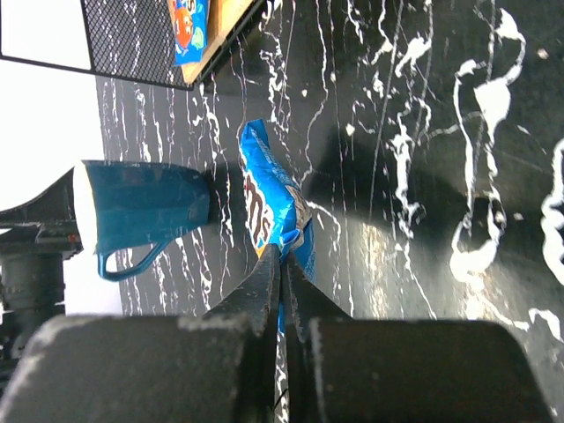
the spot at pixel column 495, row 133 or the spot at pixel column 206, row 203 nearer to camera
the spot at pixel column 495, row 133
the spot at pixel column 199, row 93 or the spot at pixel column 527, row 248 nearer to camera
the spot at pixel column 527, row 248
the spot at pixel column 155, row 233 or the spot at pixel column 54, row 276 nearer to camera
the spot at pixel column 155, row 233
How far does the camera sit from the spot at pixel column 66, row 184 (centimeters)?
37.4 cm
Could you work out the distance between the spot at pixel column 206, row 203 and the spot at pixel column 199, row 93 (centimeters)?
11.2 cm
